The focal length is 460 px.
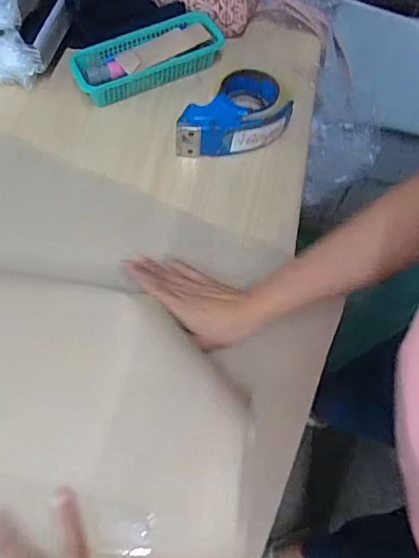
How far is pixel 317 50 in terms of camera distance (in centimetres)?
80.0

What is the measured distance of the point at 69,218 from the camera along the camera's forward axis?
1.959 ft

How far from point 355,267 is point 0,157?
483mm

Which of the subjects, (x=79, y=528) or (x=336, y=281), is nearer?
(x=79, y=528)

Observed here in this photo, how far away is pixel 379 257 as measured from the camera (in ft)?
1.535

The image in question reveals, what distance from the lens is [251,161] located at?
732mm

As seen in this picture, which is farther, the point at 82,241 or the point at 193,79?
the point at 193,79

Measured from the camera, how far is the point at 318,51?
2.638 ft

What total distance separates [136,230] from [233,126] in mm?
188

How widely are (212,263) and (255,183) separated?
20.5 centimetres

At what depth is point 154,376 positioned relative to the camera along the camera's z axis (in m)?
0.487

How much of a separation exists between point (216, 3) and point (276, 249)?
41.6 centimetres

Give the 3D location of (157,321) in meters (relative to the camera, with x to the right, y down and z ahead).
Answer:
(-0.060, 0.044, 0.508)

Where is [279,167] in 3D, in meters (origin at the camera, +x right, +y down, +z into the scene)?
(0.106, -0.180, 0.744)

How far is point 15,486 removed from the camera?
418 mm

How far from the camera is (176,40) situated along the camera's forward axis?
693 mm

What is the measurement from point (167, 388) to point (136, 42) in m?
0.537

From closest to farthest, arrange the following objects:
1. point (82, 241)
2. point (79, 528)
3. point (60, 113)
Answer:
point (79, 528) < point (82, 241) < point (60, 113)

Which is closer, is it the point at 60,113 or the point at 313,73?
the point at 60,113

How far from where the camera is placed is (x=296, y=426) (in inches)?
20.10

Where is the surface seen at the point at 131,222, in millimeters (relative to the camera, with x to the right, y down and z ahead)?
(-106, -76, 601)

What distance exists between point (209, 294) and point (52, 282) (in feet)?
0.596

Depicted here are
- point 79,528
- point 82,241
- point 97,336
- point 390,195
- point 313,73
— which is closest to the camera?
point 79,528
